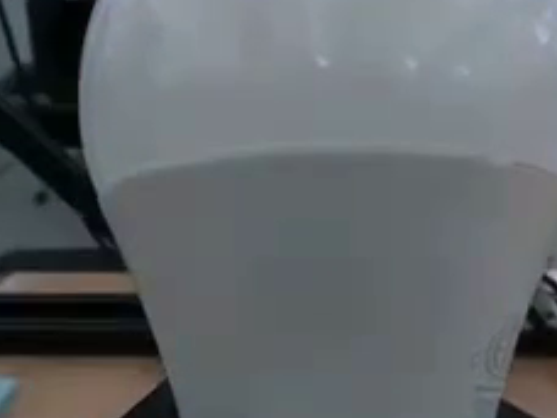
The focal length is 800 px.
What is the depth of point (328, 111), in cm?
6.7
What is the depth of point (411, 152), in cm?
6.8
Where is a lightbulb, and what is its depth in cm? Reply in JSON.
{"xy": [338, 194], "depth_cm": 6.9}
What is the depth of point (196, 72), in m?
0.071
